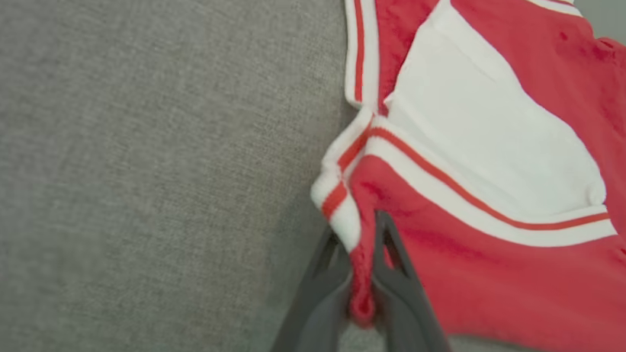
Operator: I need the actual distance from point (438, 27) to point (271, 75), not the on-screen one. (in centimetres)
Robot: roughly 9.7 centimetres
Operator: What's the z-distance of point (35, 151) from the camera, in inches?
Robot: 4.4 inches or so.
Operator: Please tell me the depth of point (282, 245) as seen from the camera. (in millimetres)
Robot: Roughly 130 millimetres from the viewpoint.
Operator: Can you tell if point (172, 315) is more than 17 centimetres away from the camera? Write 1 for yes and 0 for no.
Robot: 0
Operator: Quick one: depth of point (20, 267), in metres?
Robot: 0.103 metres from the camera.
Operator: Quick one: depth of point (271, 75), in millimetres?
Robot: It's about 147 millimetres away.
